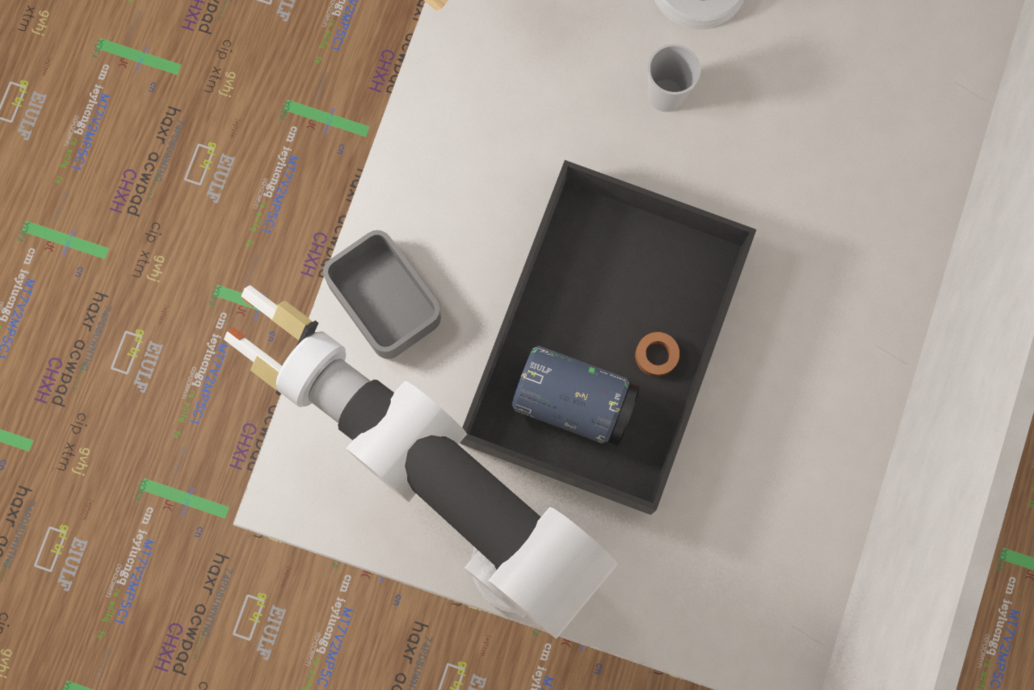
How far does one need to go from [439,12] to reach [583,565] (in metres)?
0.88

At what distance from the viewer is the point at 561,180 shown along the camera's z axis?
2.06m

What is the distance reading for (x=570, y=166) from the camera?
2.07m

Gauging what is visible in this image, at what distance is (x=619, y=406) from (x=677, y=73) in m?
0.46

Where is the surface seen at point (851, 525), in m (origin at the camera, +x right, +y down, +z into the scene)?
(0.426, 0.230, 2.066)

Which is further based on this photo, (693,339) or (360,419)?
(693,339)

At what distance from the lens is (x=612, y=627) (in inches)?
80.24

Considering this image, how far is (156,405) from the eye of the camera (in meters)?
2.89

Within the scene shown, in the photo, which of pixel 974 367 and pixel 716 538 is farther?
pixel 716 538

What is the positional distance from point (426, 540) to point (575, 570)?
0.45 meters

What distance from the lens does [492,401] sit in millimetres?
2085

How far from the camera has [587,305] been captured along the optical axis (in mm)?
2109

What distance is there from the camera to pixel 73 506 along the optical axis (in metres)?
2.85

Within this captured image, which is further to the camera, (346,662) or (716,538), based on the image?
(346,662)

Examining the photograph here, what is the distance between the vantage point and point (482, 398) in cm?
208.5

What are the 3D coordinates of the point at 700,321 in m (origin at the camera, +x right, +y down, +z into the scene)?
(0.239, -0.030, 2.108)

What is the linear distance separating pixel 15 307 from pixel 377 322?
108.8 cm
